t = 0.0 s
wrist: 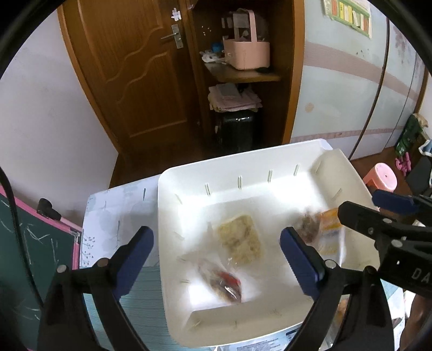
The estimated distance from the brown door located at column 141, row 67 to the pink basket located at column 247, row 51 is 78 centimetres.
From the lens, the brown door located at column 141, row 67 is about 88 centimetres away.
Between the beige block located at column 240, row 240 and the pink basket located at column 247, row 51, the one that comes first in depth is the beige block.
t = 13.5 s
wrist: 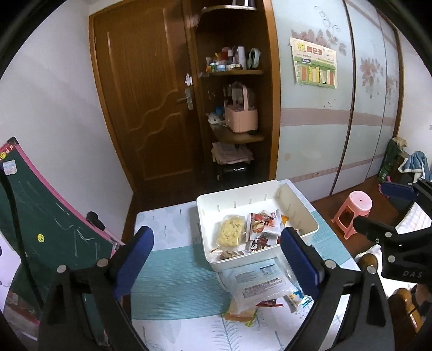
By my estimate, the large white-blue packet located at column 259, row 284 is 33 centimetres from the camera.
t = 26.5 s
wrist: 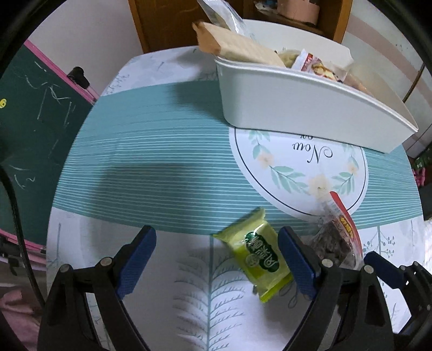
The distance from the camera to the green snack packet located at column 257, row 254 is 12 centimetres.
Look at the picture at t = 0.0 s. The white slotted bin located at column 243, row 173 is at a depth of 28 centimetres.
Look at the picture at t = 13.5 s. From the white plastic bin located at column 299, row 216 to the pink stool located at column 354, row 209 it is 93 centimetres.
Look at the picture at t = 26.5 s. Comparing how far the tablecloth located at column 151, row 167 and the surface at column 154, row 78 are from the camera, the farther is the surface at column 154, row 78.
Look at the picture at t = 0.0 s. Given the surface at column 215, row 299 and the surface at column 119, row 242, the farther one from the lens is the surface at column 119, row 242.
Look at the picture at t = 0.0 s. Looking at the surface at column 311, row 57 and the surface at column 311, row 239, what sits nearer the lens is the surface at column 311, row 239.
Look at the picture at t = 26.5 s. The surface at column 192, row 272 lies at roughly 13 centimetres from the camera.
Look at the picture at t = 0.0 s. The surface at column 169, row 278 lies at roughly 17 centimetres from the camera.
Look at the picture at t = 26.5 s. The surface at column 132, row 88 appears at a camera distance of 24 centimetres.
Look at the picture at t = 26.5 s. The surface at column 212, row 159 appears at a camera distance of 17 centimetres.
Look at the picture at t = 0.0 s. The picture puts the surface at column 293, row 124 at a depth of 74 centimetres.
